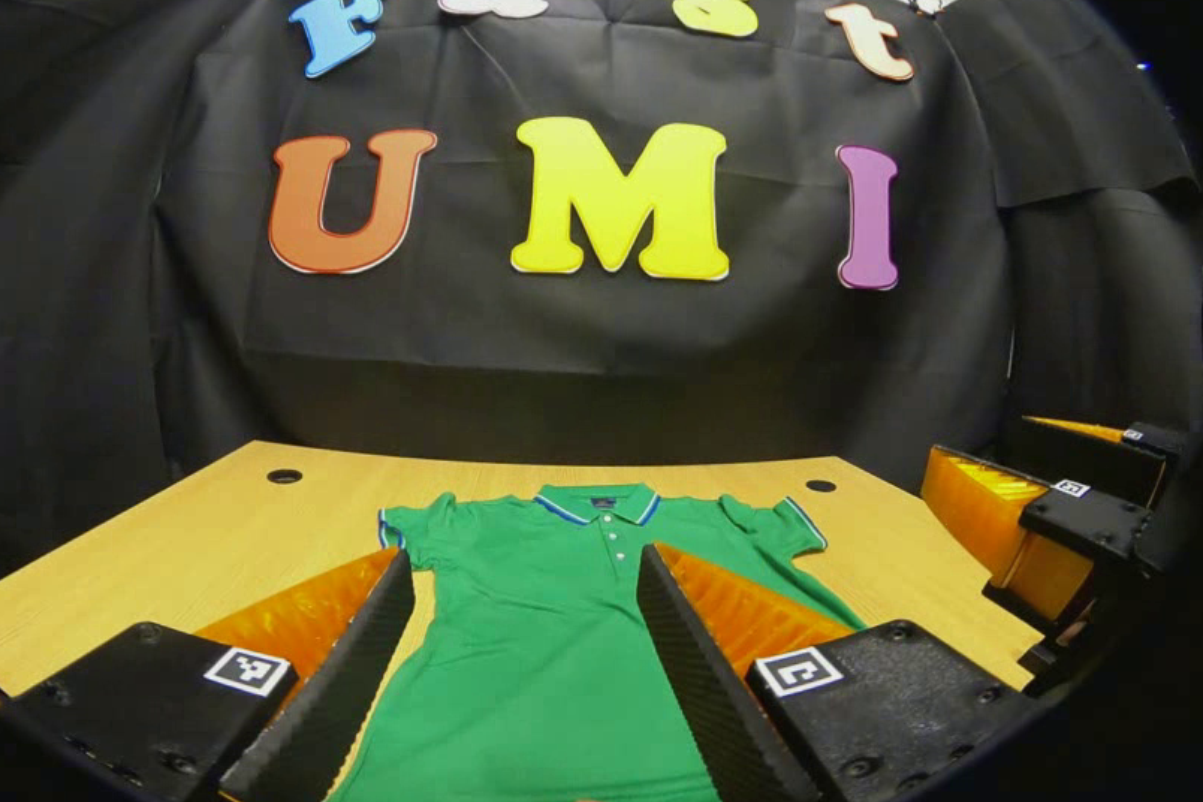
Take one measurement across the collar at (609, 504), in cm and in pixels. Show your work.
Actual size ≈ 15.3 cm
Endpoints: (540, 504), (659, 504)
Apparent size = 659 − 540 = 119 px
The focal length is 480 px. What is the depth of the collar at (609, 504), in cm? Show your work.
Distance from the camera = focal length × actual size / apparent size = 480 × 15.3 / 119 = 61.7 cm
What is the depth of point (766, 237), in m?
0.698
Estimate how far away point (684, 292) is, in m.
0.715
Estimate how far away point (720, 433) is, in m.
0.745
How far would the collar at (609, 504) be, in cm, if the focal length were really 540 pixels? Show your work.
Distance from the camera = focal length × actual size / apparent size = 540 × 15.3 / 119 = 69.4 cm
